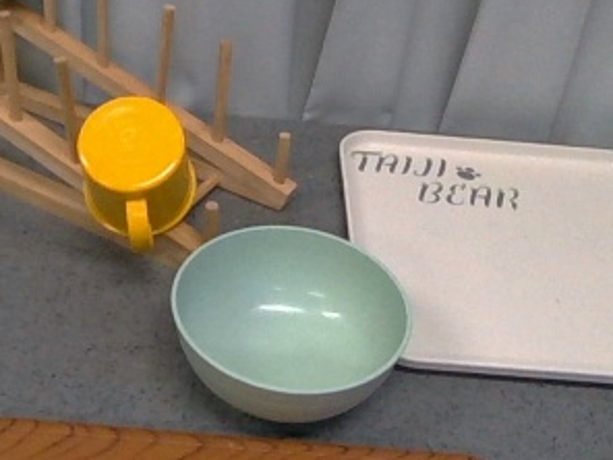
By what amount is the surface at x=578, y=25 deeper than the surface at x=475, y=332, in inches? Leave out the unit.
6.0
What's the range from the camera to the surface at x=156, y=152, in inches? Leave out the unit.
19.8
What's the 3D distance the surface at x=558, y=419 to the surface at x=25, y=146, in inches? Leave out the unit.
15.5
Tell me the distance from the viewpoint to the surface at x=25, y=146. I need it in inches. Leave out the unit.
22.7
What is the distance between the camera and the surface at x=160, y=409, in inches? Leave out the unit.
18.5
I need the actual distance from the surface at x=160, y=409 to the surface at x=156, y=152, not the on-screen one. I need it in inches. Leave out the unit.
6.1
